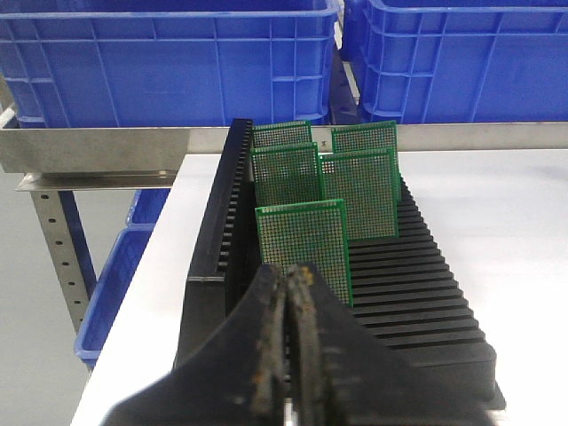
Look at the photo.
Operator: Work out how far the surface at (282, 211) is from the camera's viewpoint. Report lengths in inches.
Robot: I'd say 11.5 inches.
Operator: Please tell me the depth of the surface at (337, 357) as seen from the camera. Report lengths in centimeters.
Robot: Looks like 7.2 centimeters.
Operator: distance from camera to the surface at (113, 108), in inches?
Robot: Approximately 22.2 inches.
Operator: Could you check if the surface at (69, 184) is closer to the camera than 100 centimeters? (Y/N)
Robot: Y
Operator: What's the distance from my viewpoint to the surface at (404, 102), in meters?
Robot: Estimated at 0.568 meters.
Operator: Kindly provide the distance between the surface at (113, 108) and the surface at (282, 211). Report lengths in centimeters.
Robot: Around 36.9 centimeters.
